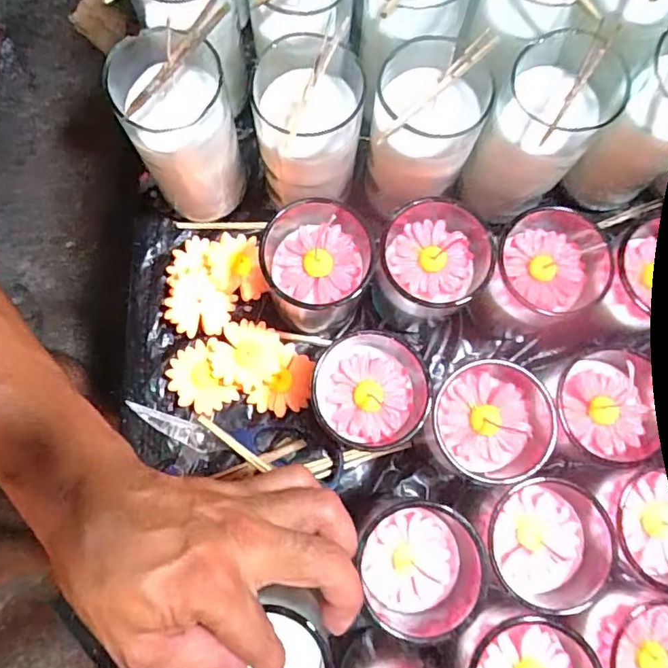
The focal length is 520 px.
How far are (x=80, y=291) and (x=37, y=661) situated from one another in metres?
0.746

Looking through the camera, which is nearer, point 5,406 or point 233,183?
point 5,406

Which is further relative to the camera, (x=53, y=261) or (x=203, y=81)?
(x=53, y=261)

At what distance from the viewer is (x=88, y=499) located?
240 millimetres

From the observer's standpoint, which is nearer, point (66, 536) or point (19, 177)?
point (66, 536)

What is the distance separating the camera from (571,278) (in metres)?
0.349

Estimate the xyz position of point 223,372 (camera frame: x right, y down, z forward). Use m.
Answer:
(-0.080, 0.028, 0.376)

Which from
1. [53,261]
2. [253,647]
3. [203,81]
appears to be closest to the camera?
[253,647]

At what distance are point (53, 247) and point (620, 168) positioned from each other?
44.70 inches

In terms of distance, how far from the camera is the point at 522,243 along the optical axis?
35.1 centimetres

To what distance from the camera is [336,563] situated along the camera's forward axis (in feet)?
0.803

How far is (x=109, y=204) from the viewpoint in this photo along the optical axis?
116.5 cm

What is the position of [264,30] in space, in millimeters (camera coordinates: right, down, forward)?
(-46, -199, 343)

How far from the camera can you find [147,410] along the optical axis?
0.384 meters

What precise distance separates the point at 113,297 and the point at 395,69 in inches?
39.94

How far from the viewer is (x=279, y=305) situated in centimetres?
38.9

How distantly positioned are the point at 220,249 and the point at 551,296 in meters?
0.234

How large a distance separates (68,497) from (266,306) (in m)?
0.207

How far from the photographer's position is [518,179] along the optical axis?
0.359 metres

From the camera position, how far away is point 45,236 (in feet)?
3.780

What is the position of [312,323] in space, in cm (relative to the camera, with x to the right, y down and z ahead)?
(-1.6, -0.8, 39.7)

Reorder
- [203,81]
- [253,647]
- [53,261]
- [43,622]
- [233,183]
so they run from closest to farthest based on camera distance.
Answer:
[253,647]
[203,81]
[233,183]
[43,622]
[53,261]

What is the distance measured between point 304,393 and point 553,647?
21.7 centimetres
